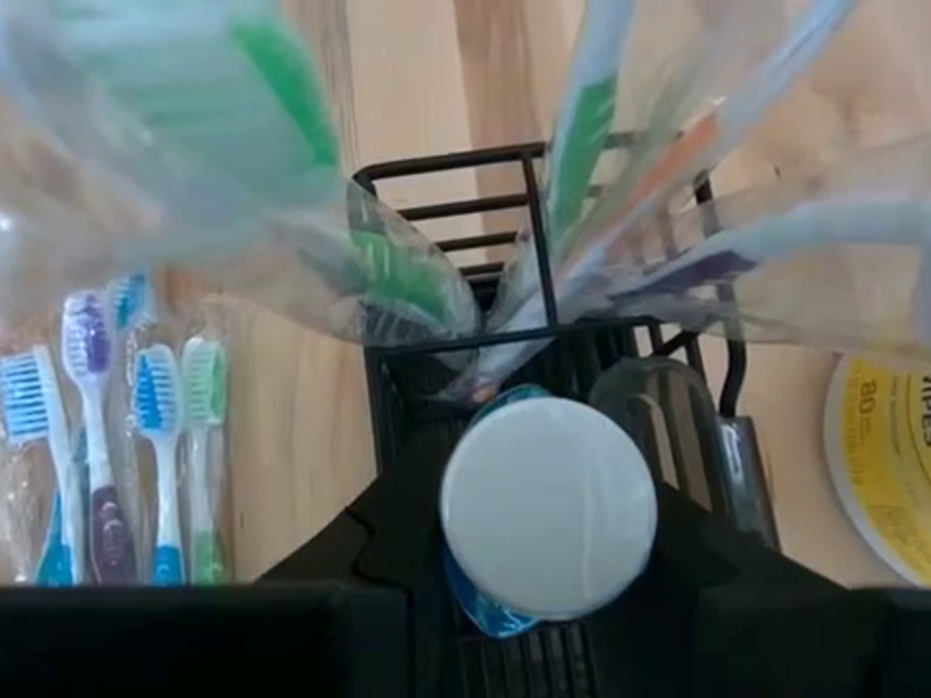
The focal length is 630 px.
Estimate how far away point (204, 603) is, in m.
0.035
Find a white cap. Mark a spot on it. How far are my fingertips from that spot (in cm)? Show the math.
Where the fingertips would meet: at (509, 458), depth ≈ 10.9 cm
White cap: at (549, 510), depth ≈ 7.1 cm
Forward = object depth - fingertip depth = 7.1 - 10.9 = -3.8 cm
Right of the fingertips ≈ 0.1 cm
Down from the fingertips ≈ 0.0 cm
Total distance = √(forward² + right² + down²) = √((-3.8)² + 0.1² + 0.0²) = 3.8 cm
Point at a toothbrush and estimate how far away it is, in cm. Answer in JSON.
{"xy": [158, 377], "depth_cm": 19.8}
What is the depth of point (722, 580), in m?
0.059
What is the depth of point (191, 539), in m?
0.200
